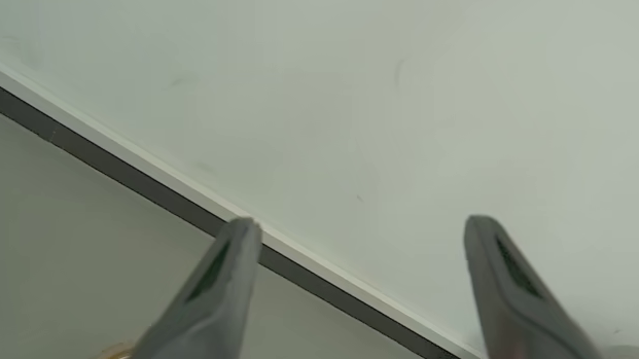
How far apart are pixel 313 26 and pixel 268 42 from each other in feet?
0.191

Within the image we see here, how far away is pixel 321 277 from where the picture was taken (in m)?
0.779

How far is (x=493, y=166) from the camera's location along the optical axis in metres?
0.643

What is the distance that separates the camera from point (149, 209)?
2.402 feet

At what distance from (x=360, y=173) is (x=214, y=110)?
0.207 m

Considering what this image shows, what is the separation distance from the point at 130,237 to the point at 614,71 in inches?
25.02

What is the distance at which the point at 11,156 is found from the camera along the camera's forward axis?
661 millimetres

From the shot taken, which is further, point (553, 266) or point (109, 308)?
point (553, 266)

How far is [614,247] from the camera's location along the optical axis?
0.684 metres

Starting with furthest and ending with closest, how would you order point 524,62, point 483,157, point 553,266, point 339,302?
point 339,302, point 553,266, point 483,157, point 524,62

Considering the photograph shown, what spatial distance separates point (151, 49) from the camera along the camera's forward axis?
2.043 ft

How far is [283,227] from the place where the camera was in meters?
0.749

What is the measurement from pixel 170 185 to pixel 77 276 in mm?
173

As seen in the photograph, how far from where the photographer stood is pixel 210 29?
0.597 metres

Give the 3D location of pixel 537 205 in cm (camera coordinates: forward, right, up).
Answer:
(66.5, 29.7, -3.5)

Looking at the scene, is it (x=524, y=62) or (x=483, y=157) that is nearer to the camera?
(x=524, y=62)

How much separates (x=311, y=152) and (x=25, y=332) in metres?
0.380

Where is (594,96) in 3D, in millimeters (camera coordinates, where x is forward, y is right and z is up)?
(574, 325, 99)

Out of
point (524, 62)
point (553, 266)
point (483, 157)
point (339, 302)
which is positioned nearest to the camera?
point (524, 62)

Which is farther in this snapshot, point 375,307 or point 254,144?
point 375,307

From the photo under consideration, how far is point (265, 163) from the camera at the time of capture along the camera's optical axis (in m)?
0.689

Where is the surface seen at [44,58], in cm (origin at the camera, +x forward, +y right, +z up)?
(64.9, -34.3, 15.2)

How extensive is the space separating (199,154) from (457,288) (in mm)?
435
